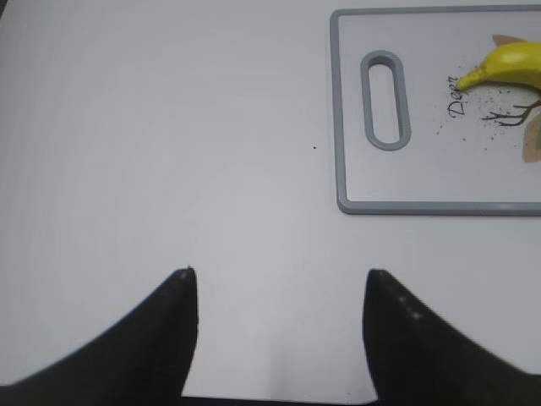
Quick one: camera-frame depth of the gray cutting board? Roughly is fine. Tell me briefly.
Maybe 361 millimetres.
